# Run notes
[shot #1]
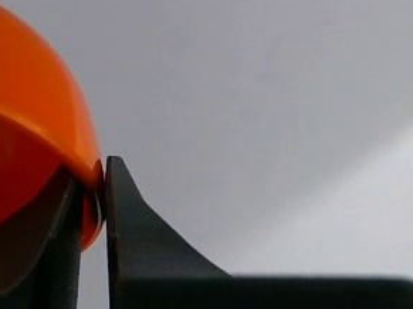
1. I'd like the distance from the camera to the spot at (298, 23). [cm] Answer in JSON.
{"estimate_cm": 87.4}
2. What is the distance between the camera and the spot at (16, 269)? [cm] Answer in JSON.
{"estimate_cm": 7.1}
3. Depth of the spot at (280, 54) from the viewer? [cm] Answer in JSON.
{"estimate_cm": 86.1}
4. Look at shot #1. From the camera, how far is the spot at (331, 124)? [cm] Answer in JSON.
{"estimate_cm": 86.7}
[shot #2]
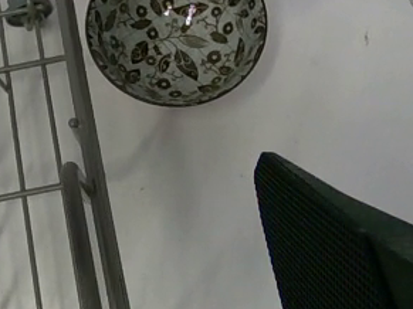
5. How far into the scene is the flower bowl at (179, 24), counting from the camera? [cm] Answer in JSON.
{"estimate_cm": 40.2}
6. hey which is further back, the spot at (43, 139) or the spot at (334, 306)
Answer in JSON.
{"estimate": "spot at (43, 139)"}
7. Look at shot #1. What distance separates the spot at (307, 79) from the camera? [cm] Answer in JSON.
{"estimate_cm": 86.6}
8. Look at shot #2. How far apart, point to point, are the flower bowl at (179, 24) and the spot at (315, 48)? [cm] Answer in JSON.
{"estimate_cm": 10.0}
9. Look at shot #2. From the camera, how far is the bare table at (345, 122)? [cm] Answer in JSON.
{"estimate_cm": 40.4}
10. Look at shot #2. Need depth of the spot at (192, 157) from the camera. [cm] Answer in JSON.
{"estimate_cm": 39.3}
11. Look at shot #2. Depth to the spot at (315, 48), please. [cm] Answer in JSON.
{"estimate_cm": 41.5}
